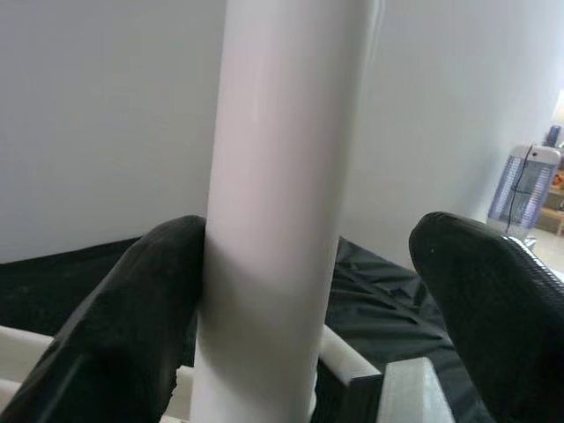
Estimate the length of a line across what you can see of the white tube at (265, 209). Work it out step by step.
Physical size ≈ 3.0 cm
Edge pixels: (209, 204), (337, 216)
Size in the image = √((337 - 209)² + (216 - 204)²) = 129 px
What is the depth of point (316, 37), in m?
0.070
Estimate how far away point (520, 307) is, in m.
0.062
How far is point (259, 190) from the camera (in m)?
0.075
